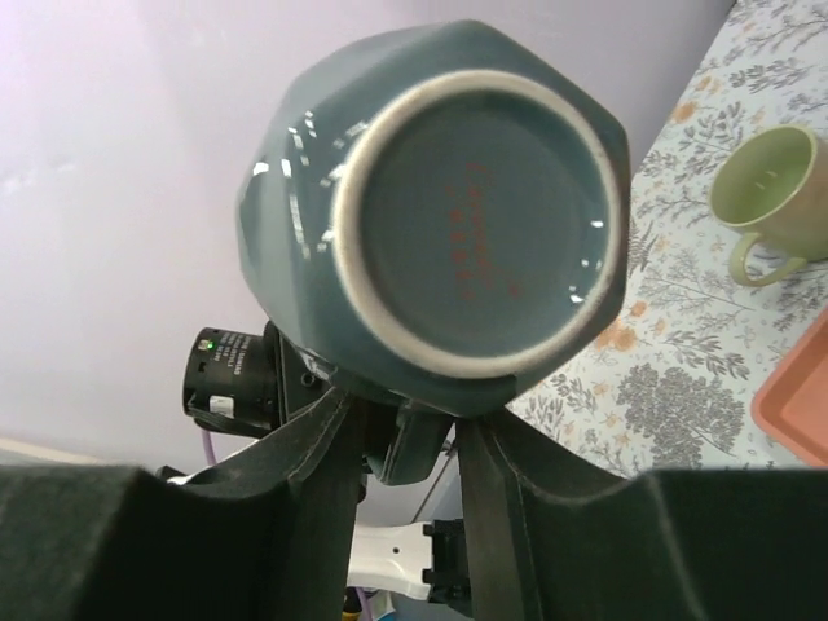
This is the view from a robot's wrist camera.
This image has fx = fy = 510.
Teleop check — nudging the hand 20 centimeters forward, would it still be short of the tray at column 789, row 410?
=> no
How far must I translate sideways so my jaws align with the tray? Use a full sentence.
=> In the left-right direction, the tray is displaced from the claw by 29 centimeters right.
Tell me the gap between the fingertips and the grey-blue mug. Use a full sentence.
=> The separation between the fingertips and the grey-blue mug measures 8 centimeters.
